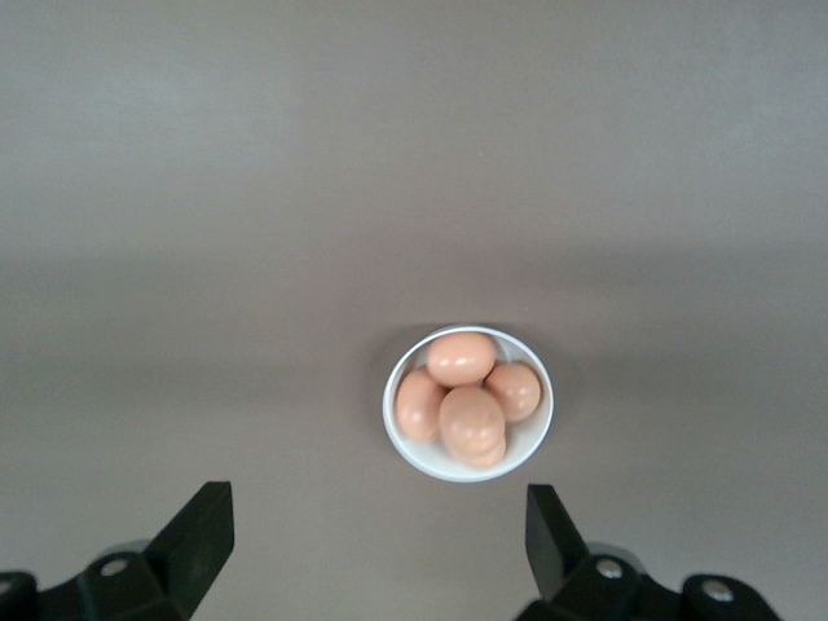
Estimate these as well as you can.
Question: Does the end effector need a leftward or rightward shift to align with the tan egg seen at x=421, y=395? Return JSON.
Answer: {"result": "right"}

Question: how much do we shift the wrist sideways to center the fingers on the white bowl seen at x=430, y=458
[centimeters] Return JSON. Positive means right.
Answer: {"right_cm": 2.2}

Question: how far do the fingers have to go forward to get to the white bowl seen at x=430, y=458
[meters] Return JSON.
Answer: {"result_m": 0.199}

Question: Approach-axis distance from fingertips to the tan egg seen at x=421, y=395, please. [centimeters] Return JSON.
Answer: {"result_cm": 18.7}

